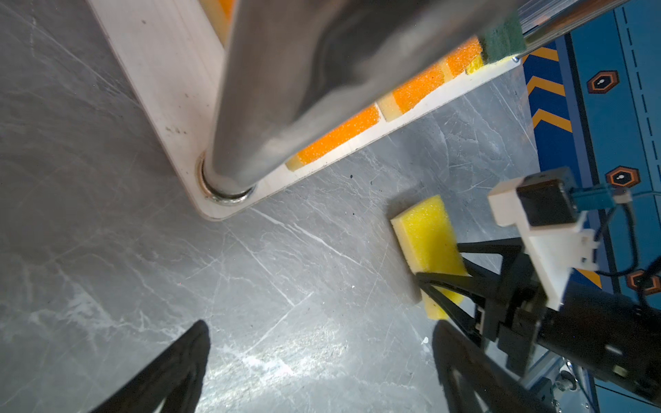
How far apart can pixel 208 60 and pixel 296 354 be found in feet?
0.70

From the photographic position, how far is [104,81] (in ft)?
0.51

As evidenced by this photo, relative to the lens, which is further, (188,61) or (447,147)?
(447,147)

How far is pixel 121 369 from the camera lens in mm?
143

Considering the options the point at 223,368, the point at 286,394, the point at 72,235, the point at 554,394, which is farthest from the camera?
the point at 554,394

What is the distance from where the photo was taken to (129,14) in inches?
4.38

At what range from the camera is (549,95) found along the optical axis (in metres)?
0.57

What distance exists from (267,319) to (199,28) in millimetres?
192

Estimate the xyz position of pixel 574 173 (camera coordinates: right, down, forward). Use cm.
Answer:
(59.0, -6.4, 54.2)

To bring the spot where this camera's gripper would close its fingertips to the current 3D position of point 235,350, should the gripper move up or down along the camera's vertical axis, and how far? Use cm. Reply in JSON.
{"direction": "down", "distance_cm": 5.5}

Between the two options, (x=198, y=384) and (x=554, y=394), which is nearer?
(x=198, y=384)

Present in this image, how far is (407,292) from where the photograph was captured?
0.28m

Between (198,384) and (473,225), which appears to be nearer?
(198,384)

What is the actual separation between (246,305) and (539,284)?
0.24 metres

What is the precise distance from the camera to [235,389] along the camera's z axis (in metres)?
0.17

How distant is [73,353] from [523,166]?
69.6 cm

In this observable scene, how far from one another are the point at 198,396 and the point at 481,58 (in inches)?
14.05

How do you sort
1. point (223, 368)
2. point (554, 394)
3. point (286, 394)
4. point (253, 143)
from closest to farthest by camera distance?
point (253, 143), point (223, 368), point (286, 394), point (554, 394)

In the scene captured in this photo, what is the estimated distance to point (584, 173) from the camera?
0.53 m

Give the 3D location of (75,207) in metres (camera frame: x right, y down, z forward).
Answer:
(-0.151, 0.002, 0.141)

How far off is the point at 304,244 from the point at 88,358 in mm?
154

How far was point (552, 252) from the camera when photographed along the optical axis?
174 millimetres

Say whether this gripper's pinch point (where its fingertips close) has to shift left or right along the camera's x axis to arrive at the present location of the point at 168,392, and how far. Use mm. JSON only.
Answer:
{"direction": "left", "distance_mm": 46}

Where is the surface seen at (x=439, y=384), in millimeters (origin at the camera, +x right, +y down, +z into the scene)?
(144, 211, 288)

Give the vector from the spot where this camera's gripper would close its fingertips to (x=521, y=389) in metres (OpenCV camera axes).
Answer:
(0.053, -0.003, -0.033)

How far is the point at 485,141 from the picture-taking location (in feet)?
1.38

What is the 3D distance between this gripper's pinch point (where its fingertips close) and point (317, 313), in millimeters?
128
